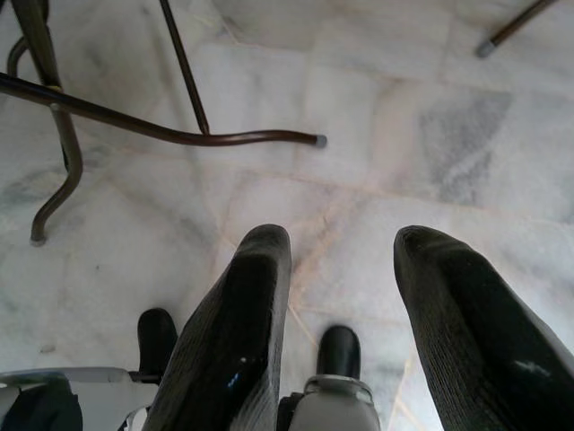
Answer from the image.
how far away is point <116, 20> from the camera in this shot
Point <116, 20> sits about 90.5 centimeters away.
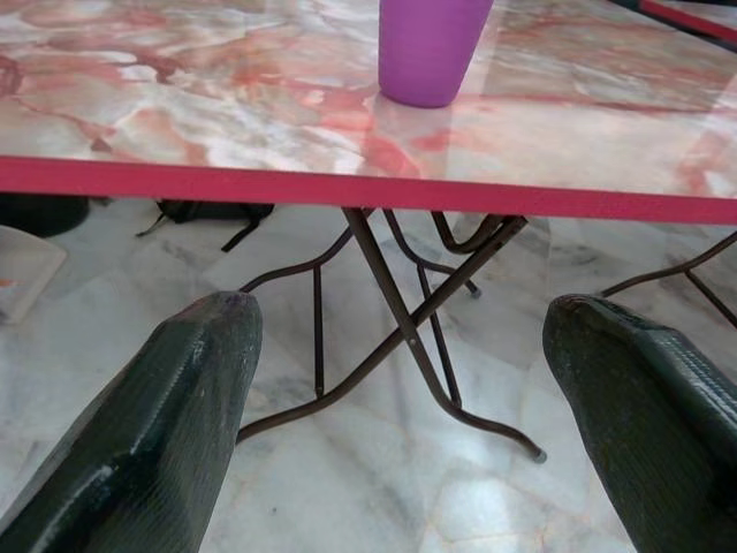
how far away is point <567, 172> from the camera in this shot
Point <567, 172> sits about 26.9 centimeters away.
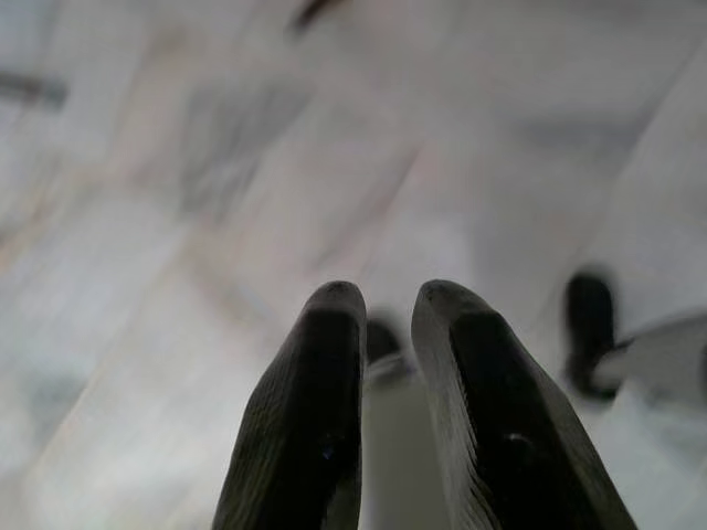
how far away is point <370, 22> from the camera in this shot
Point <370, 22> sits about 74.6 centimeters away.
